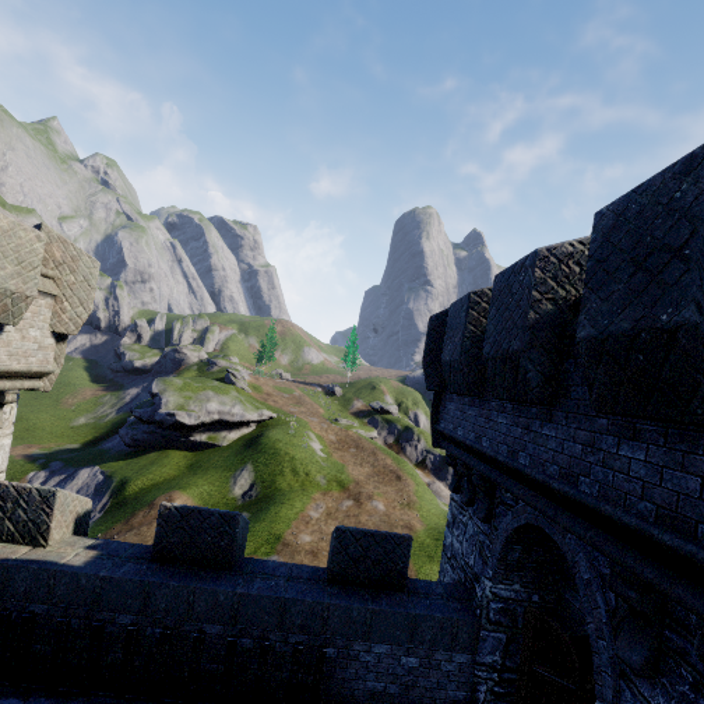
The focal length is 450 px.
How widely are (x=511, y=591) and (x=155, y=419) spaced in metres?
45.3

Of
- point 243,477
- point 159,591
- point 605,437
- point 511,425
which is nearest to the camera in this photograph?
point 605,437

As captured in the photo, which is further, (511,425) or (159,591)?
(159,591)

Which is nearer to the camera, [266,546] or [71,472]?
[266,546]

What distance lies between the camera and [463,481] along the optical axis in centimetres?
946

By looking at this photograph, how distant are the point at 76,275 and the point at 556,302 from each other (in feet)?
33.2

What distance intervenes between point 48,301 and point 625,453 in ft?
36.1

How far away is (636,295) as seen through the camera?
3.22 m

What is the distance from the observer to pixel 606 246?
3.73 m

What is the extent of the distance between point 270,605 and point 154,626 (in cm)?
178

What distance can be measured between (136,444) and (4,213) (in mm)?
46543

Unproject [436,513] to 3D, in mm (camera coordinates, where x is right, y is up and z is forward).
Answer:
(7737, -14775, 39855)

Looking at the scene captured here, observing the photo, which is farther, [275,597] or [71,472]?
[71,472]

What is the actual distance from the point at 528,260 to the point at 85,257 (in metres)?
9.73

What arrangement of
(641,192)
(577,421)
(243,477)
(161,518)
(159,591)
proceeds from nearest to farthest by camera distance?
(641,192) → (577,421) → (159,591) → (161,518) → (243,477)

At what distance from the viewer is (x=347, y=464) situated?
45.9 meters

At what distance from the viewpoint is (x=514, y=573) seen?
6973 millimetres

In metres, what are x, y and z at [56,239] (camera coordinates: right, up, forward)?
(-6.43, 2.42, 10.09)

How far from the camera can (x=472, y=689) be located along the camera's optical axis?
271 inches

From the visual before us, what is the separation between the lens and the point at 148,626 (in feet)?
22.3

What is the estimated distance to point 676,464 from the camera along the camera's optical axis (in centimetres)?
318

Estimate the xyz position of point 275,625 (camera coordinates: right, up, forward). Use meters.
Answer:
(-1.18, -4.29, 6.86)

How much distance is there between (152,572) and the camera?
7102 mm
